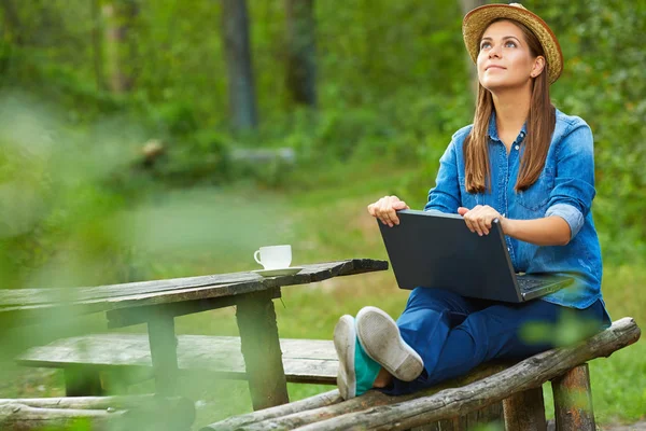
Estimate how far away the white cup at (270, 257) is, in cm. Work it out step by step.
Opposite edges: (253, 258), (292, 255)
Physical size ≈ 13.9 cm
Size in pixels = √((292 − 253)² + (258 − 255)²) = 39 px
Focal length ≈ 1650 px
Depth = focal length × physical size / size in pixels = 1650 × 13.9 / 39 = 588.1 cm
